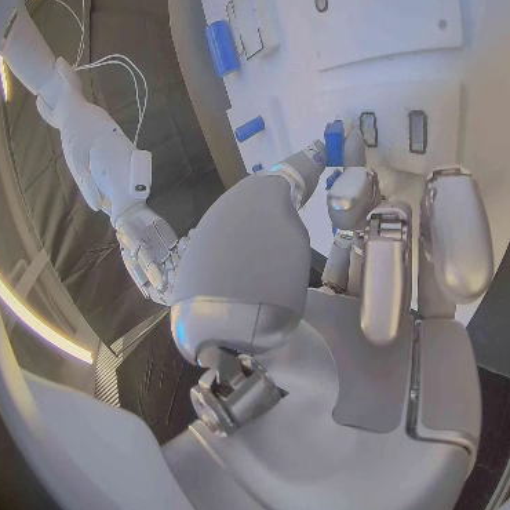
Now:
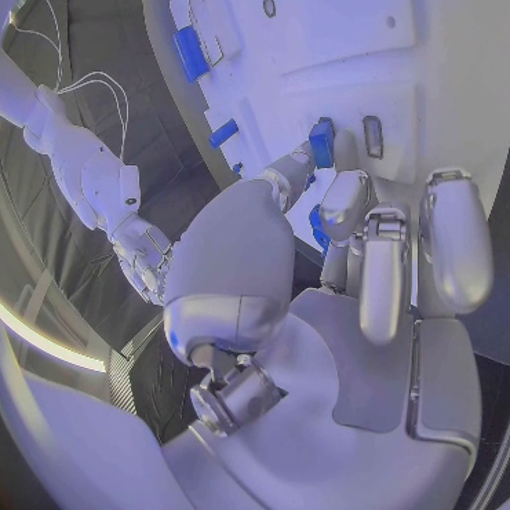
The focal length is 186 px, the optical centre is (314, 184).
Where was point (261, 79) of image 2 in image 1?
[298, 75]
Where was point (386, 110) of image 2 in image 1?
[432, 106]
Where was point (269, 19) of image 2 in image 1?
[319, 14]
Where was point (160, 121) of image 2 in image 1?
[174, 122]
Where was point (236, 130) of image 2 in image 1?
[262, 127]
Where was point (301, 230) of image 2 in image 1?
[317, 240]
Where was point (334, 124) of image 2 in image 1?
[377, 118]
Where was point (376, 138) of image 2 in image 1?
[420, 133]
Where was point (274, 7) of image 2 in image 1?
[327, 3]
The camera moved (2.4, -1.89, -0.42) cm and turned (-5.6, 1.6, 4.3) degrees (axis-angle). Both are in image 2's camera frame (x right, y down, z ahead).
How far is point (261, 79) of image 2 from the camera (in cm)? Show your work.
Match in image 1: (298, 75)
Lens distortion: too large to triangulate
Depth ≈ 16.3 cm
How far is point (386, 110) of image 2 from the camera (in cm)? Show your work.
Match in image 1: (432, 106)
Lens distortion: too large to triangulate
Depth ≈ 9.7 cm
